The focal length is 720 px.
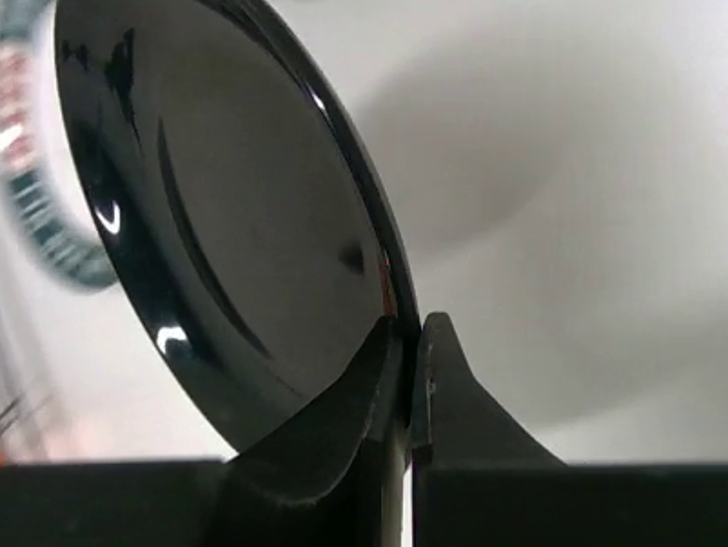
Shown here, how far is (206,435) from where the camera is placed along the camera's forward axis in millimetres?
430

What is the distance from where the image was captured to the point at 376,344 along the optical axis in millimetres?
123

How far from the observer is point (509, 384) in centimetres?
27.5

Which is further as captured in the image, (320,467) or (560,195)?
(560,195)

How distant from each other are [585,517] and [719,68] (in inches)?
8.05

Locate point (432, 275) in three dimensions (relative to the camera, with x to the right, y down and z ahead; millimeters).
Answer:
(28, 1, 290)

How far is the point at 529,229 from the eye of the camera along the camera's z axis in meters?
0.26

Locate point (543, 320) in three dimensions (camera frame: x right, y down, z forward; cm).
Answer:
(6.6, 1.7, 25.9)

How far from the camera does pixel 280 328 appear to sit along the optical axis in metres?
0.20

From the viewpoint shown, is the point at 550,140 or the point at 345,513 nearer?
the point at 345,513

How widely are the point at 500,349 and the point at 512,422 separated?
0.19 metres

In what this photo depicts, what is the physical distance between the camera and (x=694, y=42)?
0.20 m

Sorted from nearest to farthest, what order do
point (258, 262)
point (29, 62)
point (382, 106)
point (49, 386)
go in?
point (258, 262) < point (382, 106) < point (29, 62) < point (49, 386)

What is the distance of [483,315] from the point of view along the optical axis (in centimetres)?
27.6

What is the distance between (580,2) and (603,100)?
1.29 inches

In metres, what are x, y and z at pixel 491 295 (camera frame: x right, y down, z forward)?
(0.049, 0.008, 0.272)

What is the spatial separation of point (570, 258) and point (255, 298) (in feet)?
0.36

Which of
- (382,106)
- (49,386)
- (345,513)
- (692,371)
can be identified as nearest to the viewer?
(345,513)

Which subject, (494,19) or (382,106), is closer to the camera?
(494,19)

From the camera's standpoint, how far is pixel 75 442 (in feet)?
1.82

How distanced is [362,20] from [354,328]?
0.16m

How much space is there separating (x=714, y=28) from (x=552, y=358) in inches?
4.92

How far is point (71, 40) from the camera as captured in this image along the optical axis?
7.90 inches
